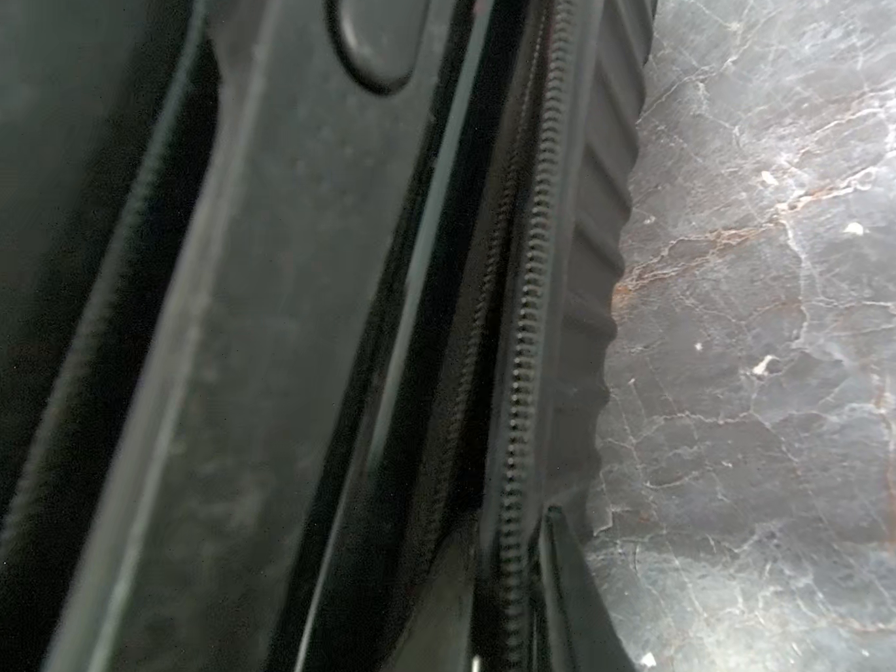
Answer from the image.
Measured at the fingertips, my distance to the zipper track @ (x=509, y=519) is 1 inch.
